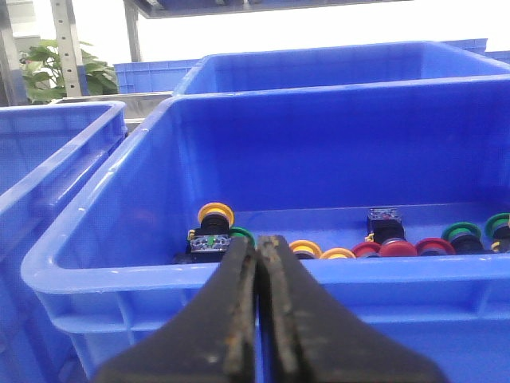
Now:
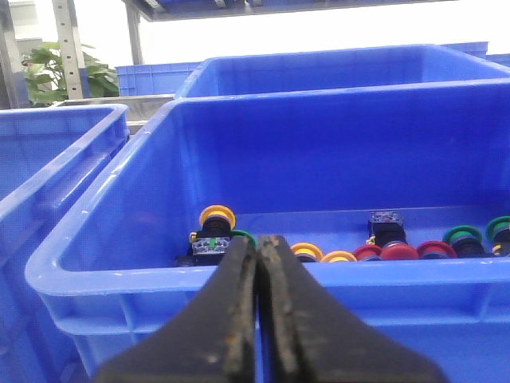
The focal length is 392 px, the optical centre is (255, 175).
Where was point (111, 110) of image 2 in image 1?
[109, 107]
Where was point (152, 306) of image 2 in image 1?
[149, 304]
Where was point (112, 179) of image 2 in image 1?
[110, 176]
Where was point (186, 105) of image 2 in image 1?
[184, 102]
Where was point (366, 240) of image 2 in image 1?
[365, 237]
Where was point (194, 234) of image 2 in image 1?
[193, 231]
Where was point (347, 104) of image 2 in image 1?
[346, 100]
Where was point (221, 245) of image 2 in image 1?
[219, 242]
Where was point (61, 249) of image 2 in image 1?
[58, 246]
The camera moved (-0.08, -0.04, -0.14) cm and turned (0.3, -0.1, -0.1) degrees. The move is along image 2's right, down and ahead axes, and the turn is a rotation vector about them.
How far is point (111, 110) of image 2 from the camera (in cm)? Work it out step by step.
Same point in image 1: (109, 107)
Lens distortion: small
With the camera's turn undone = (109, 107) rotated by (-0.3, 0.1, 0.1) degrees = (110, 109)
Parallax in x = 110 - 111 = -1 px, too small to triangulate
Depth ≈ 42.6 cm
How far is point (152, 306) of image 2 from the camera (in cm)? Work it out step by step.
Same point in image 1: (149, 304)
Lens distortion: small
With the camera's turn undone = (149, 304) rotated by (-0.3, 0.1, 0.1) degrees = (149, 306)
Parallax in x = 149 - 152 = -3 px, too small to triangulate
Depth ≈ 18.6 cm
